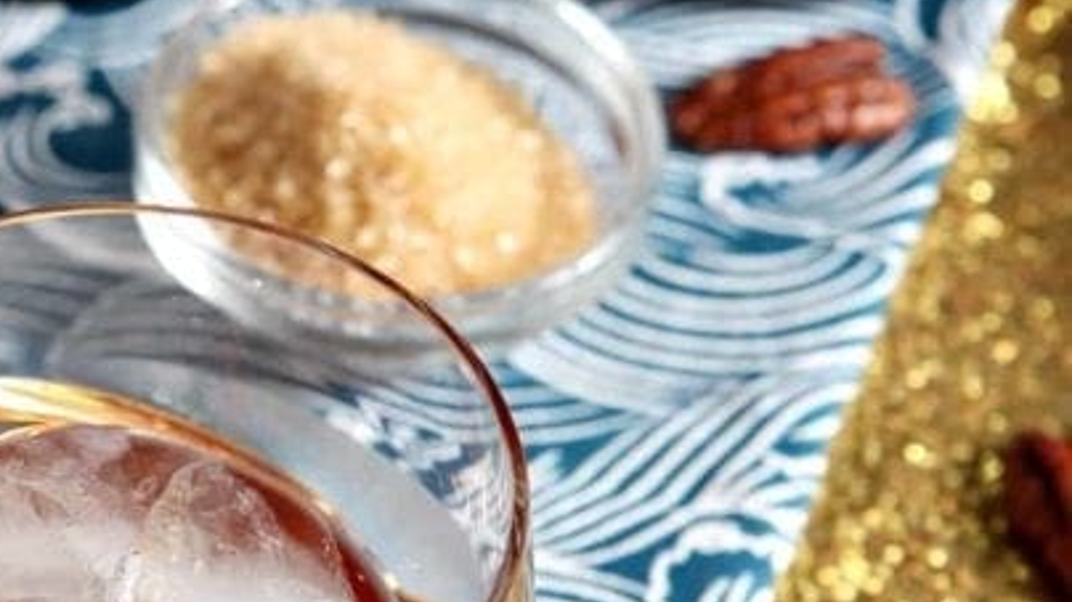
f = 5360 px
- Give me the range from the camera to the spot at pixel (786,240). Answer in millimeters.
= 597
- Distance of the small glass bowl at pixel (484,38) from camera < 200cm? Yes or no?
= yes
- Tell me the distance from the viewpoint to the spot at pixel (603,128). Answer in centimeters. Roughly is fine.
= 60
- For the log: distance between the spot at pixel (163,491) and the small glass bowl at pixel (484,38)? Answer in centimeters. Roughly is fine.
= 15
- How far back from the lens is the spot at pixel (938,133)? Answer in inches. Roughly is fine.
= 24
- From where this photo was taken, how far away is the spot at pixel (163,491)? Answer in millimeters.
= 476
